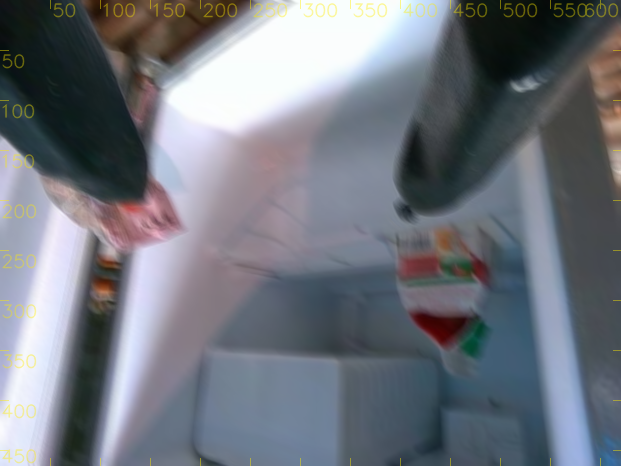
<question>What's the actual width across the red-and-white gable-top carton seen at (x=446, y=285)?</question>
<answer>2.5 in.</answer>
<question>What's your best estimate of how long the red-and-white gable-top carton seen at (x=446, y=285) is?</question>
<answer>4.4 in.</answer>
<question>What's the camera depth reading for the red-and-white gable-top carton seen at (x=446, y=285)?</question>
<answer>12.8 in.</answer>
